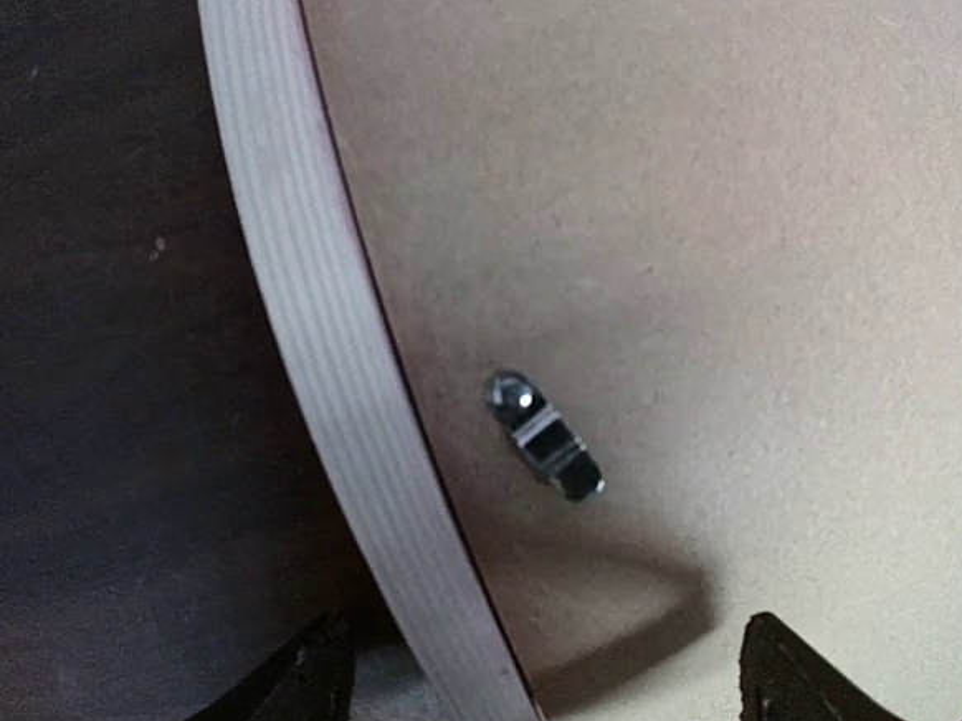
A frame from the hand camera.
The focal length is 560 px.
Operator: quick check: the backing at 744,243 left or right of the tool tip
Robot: right
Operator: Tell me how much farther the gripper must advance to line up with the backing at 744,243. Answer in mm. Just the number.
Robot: 38
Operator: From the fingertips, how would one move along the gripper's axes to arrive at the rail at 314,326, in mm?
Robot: left: 32; up: 61; forward: 3
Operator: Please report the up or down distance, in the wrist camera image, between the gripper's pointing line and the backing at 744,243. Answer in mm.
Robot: up: 65
